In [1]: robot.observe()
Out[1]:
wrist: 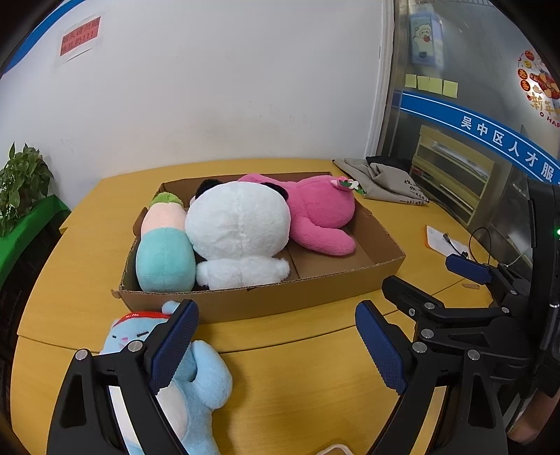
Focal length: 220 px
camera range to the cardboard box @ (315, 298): 12.4 inches.
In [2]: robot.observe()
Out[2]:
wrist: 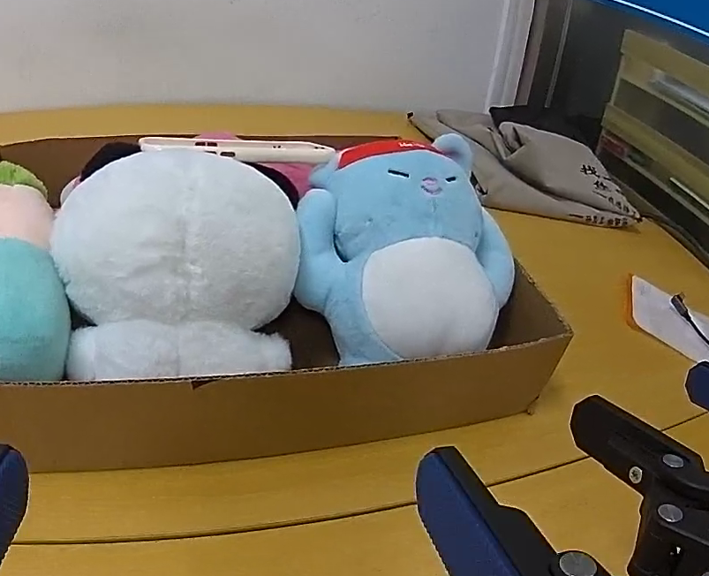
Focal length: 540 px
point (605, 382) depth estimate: 18.7 inches.
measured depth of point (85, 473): 11.2 inches.
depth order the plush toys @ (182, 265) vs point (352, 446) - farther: Point (352, 446).
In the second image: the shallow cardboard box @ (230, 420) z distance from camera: 11.6 inches.
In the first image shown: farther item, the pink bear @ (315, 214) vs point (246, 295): The pink bear @ (315, 214).
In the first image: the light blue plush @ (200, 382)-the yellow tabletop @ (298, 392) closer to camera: The light blue plush.
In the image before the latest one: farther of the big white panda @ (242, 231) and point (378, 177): Point (378, 177).
